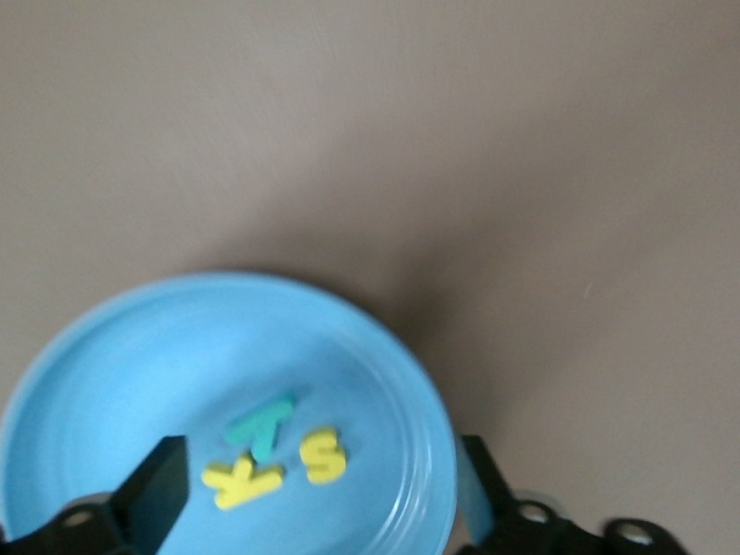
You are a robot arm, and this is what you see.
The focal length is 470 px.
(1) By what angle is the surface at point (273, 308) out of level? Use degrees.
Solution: 33°
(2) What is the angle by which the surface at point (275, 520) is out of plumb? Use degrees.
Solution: 88°
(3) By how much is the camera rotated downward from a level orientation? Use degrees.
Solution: 77°
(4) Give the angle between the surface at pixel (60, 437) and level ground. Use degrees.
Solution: 27°
